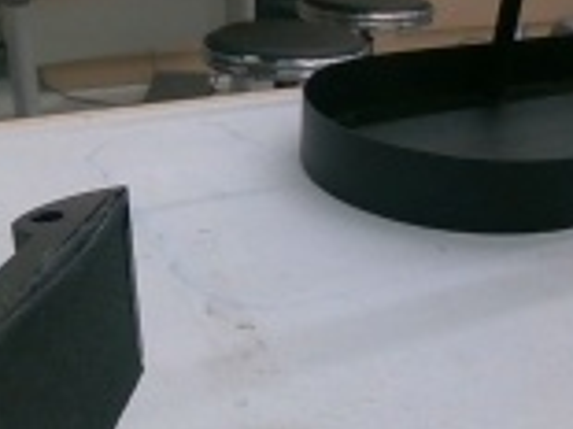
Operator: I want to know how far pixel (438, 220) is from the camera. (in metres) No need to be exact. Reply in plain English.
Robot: That's 0.31 m.
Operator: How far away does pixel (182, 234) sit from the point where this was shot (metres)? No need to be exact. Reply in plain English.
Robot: 0.30 m.
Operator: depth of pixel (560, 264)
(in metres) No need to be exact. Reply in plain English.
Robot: 0.28 m, roughly.
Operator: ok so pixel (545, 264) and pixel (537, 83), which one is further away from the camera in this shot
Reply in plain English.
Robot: It would be pixel (537, 83).
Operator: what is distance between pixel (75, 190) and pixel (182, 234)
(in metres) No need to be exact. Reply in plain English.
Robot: About 0.06 m.
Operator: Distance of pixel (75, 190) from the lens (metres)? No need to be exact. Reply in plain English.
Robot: Maybe 0.34 m.
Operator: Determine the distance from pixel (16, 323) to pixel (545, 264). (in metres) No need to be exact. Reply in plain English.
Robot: About 0.24 m.
